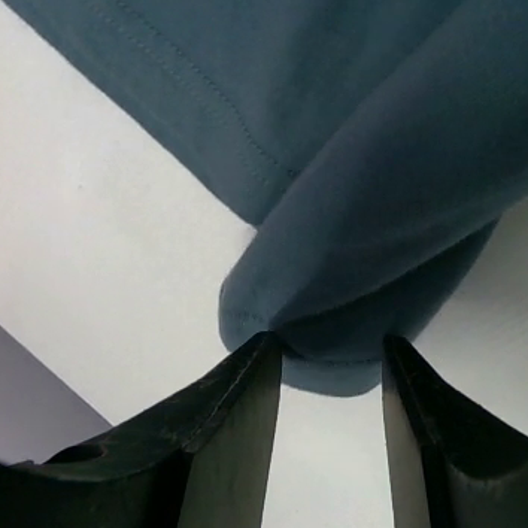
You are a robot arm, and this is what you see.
Query: How far forward until the jaws are level with the cloth near (369, 81)?
Options: 2.2 inches | 1.4 inches
Result: 1.4 inches
Query: Is my end effector aligned on the cloth near (369, 81) inside 1.4 inches?
Options: No | Yes
Result: No
